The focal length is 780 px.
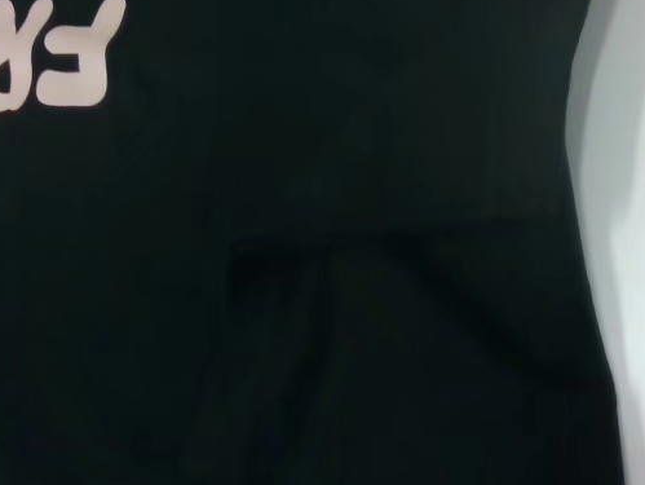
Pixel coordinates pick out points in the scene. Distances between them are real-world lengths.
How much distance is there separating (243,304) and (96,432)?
66mm

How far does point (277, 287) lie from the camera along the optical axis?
24.7 cm

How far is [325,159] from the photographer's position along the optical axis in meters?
0.252

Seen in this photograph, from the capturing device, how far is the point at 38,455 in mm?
269

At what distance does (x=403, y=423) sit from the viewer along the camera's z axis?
219mm

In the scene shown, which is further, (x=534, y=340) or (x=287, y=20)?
(x=287, y=20)

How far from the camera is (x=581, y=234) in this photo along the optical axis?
216 millimetres

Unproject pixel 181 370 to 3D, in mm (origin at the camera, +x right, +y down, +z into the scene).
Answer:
(-45, 41, 255)

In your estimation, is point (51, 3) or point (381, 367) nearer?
point (381, 367)

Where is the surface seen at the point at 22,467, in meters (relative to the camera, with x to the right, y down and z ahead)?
(-0.100, 0.076, 0.271)

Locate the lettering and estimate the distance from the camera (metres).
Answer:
[89,65], 0.307 metres

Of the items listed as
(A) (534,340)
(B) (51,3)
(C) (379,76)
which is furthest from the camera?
(B) (51,3)

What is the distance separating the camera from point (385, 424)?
0.725ft

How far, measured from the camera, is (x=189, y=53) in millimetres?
288

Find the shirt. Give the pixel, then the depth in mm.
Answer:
[331, 326], 236 mm

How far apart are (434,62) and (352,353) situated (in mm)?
94

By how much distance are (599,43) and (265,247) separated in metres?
0.119

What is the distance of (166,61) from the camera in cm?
29.2

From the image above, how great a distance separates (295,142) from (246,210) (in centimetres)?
2.7
